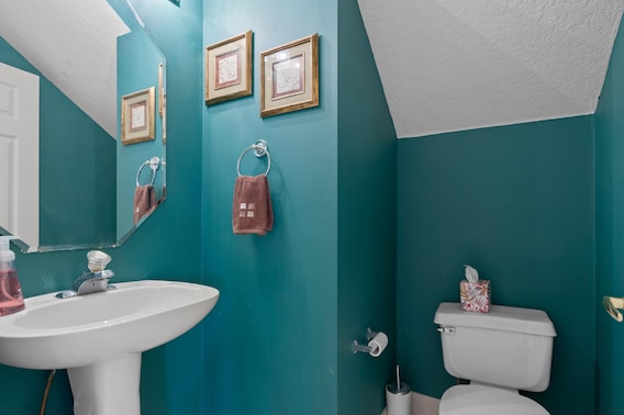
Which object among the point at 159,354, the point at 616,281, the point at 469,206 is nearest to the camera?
the point at 616,281

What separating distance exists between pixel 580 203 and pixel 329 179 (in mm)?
1207

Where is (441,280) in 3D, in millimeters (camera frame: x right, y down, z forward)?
(698, 394, 1725)

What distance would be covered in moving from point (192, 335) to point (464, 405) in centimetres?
116

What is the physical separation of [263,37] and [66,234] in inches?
41.2

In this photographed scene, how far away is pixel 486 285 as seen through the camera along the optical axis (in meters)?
1.48

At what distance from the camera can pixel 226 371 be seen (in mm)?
1430

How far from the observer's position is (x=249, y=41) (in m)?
1.37

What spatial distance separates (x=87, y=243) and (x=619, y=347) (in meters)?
1.79

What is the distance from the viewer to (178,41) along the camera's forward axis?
1.43 metres

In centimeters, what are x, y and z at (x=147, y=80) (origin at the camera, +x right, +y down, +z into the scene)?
(-66, -51, 131)

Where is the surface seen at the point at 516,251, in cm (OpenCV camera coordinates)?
(102, 22, 158)

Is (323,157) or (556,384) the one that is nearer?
(323,157)

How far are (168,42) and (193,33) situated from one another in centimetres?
16

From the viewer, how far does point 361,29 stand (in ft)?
4.57

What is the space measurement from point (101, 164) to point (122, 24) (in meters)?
0.55

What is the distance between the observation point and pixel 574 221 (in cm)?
147

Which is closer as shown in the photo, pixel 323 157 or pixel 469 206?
pixel 323 157

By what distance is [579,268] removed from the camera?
1463 millimetres

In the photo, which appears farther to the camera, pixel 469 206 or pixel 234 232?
pixel 469 206

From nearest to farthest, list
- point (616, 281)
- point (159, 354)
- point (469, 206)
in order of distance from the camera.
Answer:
point (616, 281)
point (159, 354)
point (469, 206)

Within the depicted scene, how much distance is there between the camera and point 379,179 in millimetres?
1600

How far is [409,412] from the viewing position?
1.56m
